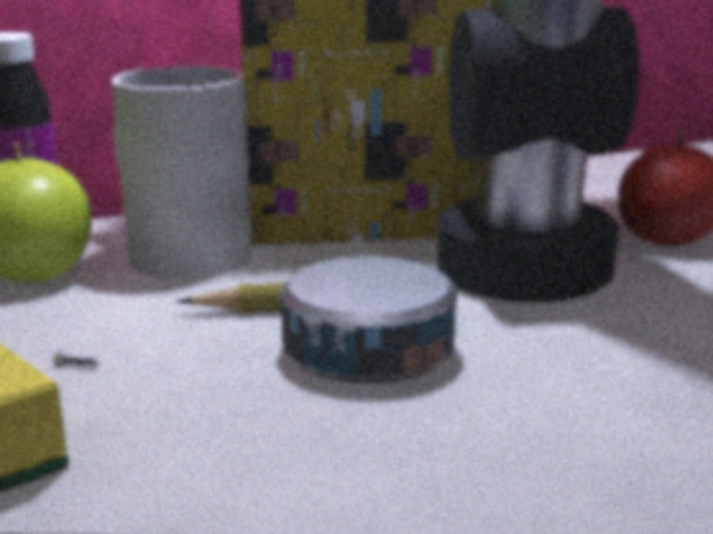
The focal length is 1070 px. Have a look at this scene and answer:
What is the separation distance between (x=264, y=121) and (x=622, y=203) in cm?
22.3

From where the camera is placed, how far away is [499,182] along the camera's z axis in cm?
59.5

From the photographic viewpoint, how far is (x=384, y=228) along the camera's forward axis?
0.69 m

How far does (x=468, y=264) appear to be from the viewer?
0.59 metres

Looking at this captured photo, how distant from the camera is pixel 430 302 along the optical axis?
0.49 meters

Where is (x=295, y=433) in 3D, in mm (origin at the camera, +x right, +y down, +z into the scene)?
(-26, 70, 448)

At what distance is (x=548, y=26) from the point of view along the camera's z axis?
56.0 cm

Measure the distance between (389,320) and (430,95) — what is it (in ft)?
0.74

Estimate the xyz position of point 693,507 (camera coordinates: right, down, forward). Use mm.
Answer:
(124, 89, 396)

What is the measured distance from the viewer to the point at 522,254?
57.8 centimetres

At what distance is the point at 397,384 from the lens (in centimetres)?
49.3

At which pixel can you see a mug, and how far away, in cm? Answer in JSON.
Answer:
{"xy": [182, 169], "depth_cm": 60.6}

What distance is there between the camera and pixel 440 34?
0.66 m

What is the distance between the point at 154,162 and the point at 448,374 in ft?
0.71
